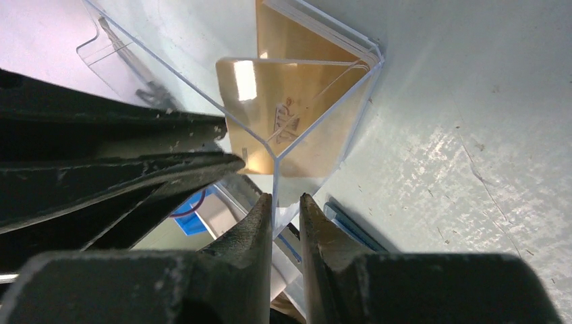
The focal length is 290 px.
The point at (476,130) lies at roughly 0.099 m from the camera.
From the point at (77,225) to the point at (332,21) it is 0.126 m.
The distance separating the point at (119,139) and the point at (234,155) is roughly 0.045 m.
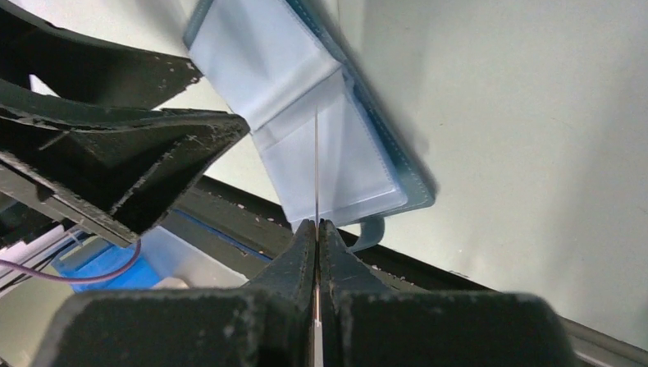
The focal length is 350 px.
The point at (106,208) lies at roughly 0.151 m from the camera.
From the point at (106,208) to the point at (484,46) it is 0.166 m.
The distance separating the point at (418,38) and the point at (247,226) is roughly 0.239 m.
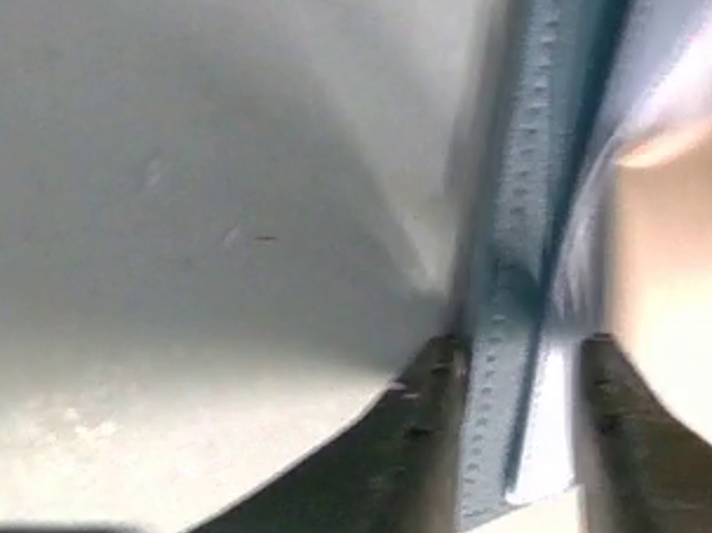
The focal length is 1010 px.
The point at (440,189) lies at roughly 0.134 m from the camera.
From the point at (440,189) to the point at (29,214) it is 0.050 m.
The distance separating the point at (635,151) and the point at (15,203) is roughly 0.076 m.
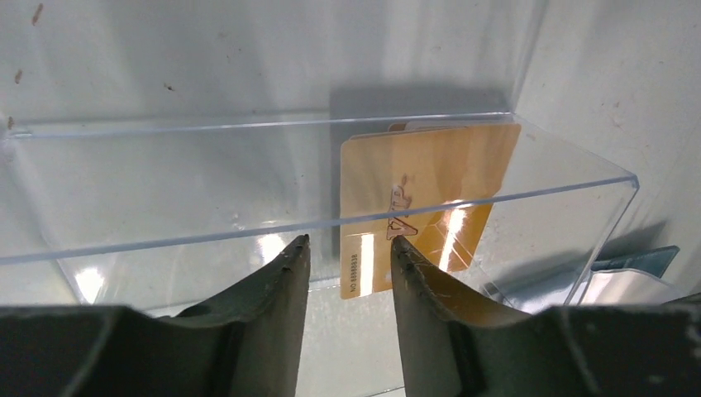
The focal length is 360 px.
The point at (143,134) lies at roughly 0.119 m from the camera.
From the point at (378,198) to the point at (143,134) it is 0.089 m.
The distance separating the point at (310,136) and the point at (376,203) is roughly 0.038 m.
